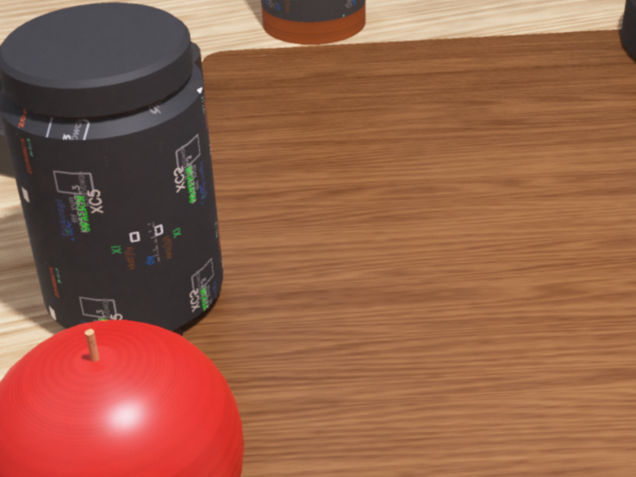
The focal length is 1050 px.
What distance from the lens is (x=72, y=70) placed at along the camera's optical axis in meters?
0.357

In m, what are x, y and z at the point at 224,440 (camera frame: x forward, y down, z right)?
(0.306, 0.059, -0.027)

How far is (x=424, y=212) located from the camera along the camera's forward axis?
0.487 m

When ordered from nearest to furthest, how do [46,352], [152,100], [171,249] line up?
[46,352] → [152,100] → [171,249]

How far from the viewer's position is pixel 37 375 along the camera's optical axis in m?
0.300

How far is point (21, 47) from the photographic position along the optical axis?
37.3cm

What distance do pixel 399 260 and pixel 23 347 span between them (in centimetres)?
16.2

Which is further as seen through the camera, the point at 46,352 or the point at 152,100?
the point at 152,100

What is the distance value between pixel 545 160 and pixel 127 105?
0.241 metres

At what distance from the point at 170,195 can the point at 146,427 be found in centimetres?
11.6

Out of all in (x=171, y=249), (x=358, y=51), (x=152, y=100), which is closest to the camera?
(x=152, y=100)

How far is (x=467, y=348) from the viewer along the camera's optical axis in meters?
0.410

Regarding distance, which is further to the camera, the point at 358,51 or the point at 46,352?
the point at 358,51

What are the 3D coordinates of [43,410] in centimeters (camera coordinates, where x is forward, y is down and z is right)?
(29.1, 4.8, -7.6)

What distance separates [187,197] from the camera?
391 mm

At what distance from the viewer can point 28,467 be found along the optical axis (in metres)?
0.287

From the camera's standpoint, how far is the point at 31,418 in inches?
11.45

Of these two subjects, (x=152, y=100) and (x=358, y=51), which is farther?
(x=358, y=51)

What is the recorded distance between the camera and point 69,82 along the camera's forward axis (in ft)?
1.151

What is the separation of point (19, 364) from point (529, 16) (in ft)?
1.493

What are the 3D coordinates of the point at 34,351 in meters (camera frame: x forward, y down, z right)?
(0.314, 0.034, -0.085)

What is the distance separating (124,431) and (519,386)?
16.6 centimetres

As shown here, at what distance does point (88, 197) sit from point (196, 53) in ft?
0.737
